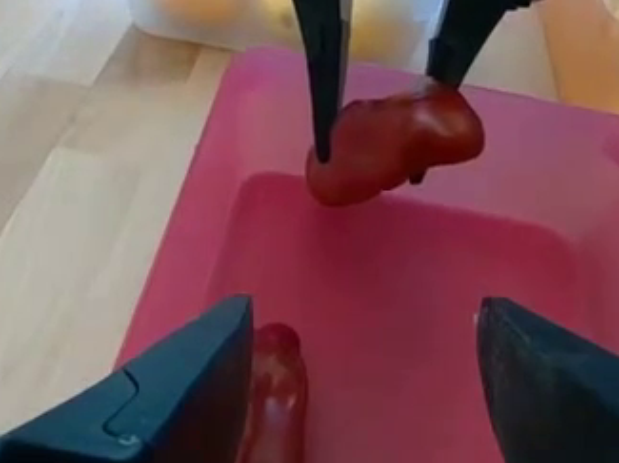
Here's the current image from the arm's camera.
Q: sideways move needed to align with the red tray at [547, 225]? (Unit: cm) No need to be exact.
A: 11 cm right
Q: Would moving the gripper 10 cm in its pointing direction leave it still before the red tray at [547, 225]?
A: yep
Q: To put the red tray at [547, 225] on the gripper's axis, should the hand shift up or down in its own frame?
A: down
